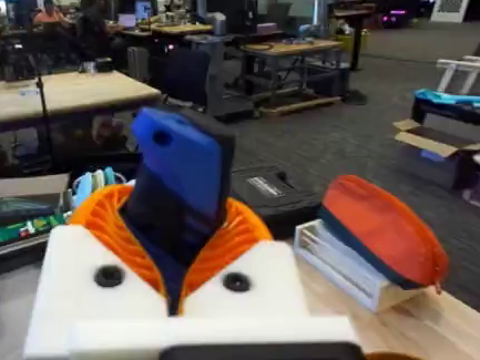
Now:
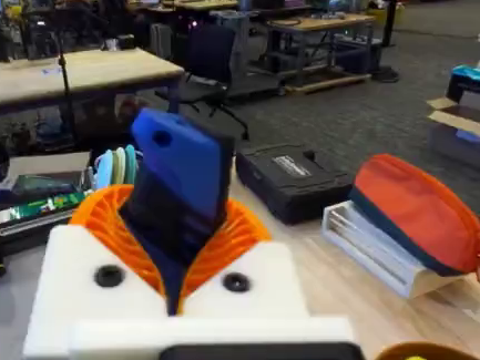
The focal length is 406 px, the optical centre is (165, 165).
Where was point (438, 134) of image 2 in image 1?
[404, 154]
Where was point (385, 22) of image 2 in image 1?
[352, 48]
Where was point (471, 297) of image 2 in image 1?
[433, 309]
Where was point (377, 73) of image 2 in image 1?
[346, 96]
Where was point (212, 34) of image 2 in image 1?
[188, 58]
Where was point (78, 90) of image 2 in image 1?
[56, 111]
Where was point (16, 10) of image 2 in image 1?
out of view
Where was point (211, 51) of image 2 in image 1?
[187, 74]
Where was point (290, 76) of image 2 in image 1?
[264, 99]
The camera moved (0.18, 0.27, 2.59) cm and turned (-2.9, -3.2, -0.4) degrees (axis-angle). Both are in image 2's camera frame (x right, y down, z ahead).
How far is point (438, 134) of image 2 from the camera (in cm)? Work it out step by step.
In image 1: (404, 154)
Lens distortion: small
With the camera's turn undone = (404, 154) rotated by (2.9, 3.2, 0.4) degrees = (436, 134)
Parallax in x = 436 − 438 = -2 px, too small to triangulate
Estimated depth ≈ 284.0 cm
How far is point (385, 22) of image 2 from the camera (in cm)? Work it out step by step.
In image 1: (352, 48)
Lens distortion: small
With the camera's turn undone = (352, 48) rotated by (2.9, 3.2, 0.4) degrees = (385, 23)
Parallax in y = 23 − 22 = 1 px, too small to triangulate
Estimated depth ≈ 559.1 cm
